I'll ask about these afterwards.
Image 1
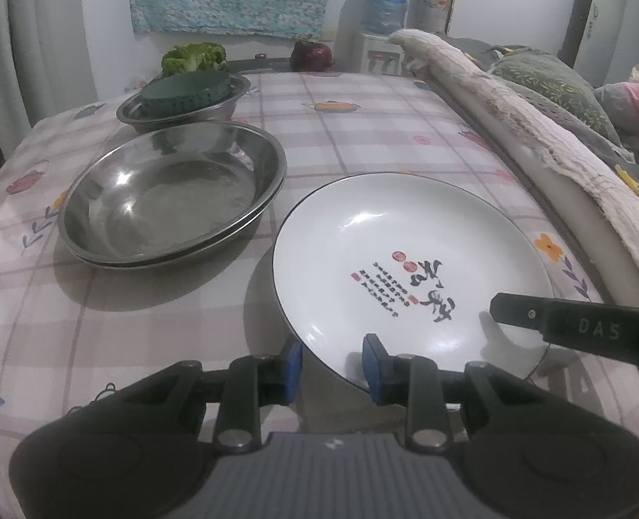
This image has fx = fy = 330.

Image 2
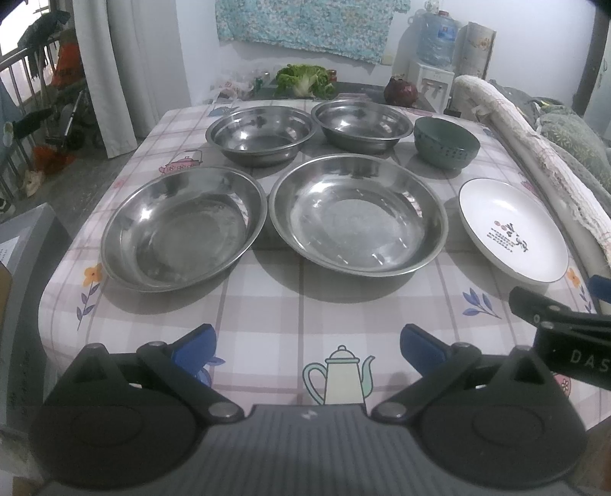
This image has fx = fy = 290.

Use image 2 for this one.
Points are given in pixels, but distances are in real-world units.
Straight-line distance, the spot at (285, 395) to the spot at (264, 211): 7.0 inches.
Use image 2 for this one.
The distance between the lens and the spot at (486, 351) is 8.9 inches.
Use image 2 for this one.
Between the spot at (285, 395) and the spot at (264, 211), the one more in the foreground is the spot at (285, 395).
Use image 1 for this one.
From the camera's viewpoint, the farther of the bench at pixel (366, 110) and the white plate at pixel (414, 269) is the bench.
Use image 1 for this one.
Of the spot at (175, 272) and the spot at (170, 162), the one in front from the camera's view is the spot at (175, 272).
